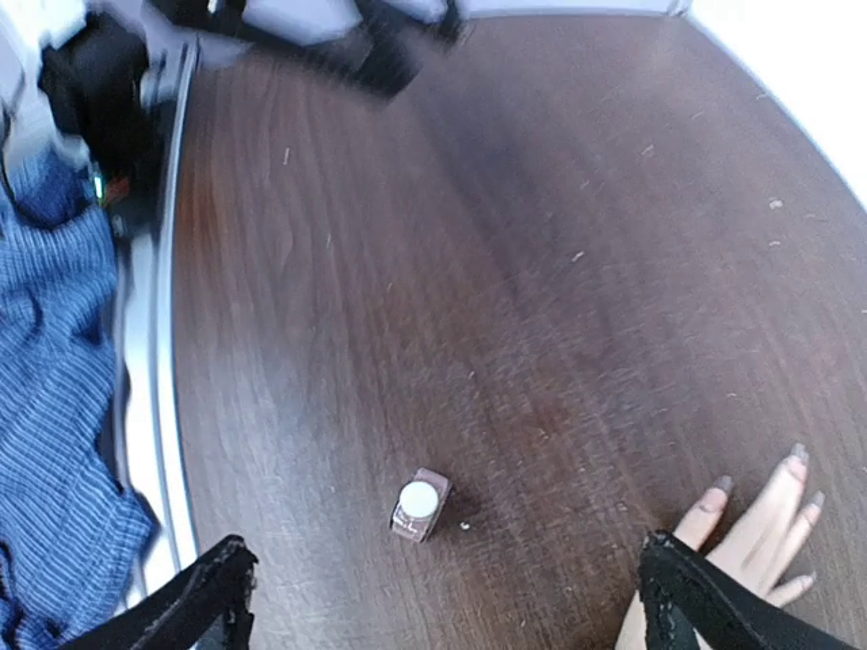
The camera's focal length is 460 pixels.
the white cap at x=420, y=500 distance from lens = 18 centimeters
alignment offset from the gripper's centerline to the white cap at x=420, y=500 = 1 centimeter to the left, 5 centimeters down
